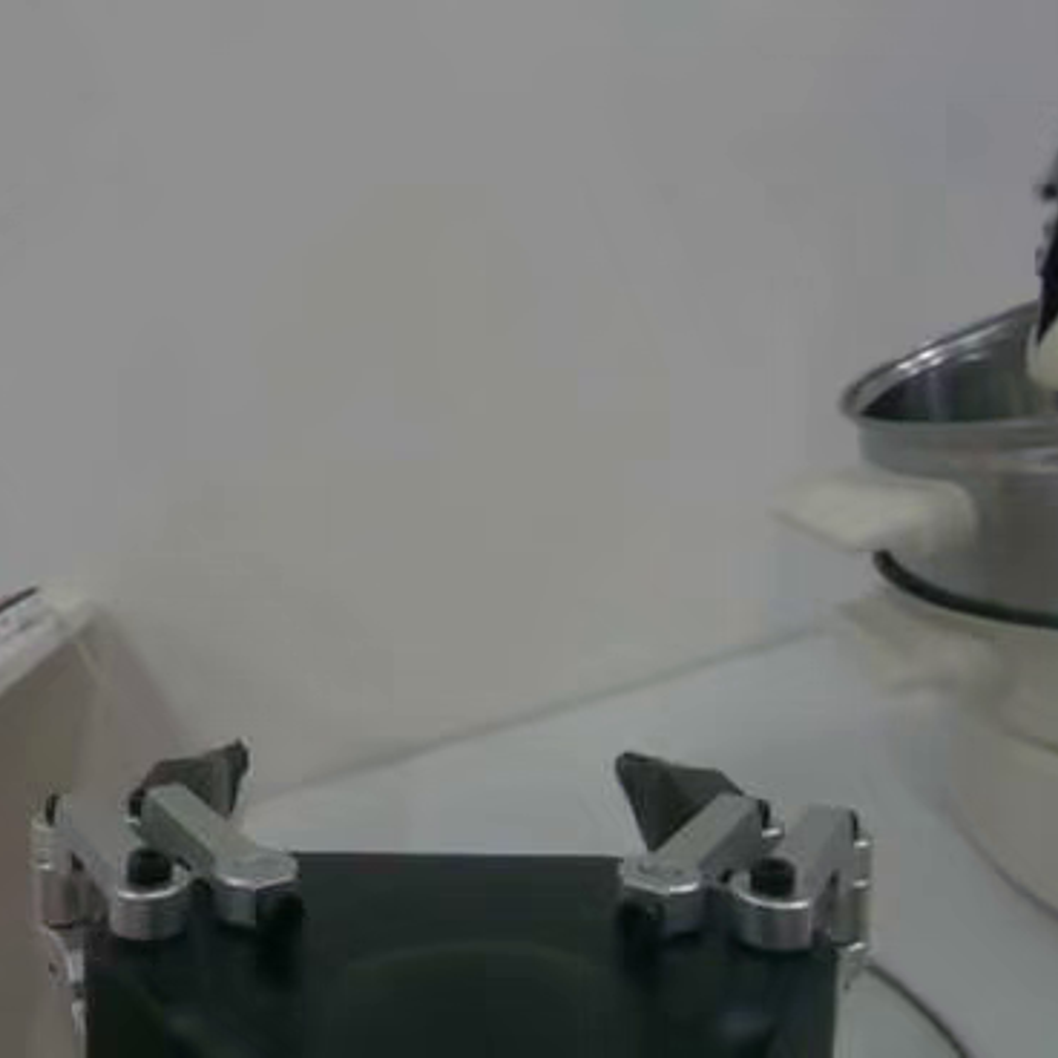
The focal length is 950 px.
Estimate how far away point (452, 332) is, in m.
0.69
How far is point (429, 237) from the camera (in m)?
0.68
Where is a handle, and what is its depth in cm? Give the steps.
Pixel: (863, 507)
Opposite edges: (780, 503), (975, 520)
Span in the image = √((975 - 780)² + (520 - 503)²) = 196 px
Actual span ≈ 8.0 cm
Depth = focal length × actual span / span in the image = 950 × 8.0 / 196 = 38.8 cm
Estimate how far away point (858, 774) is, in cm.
53.3
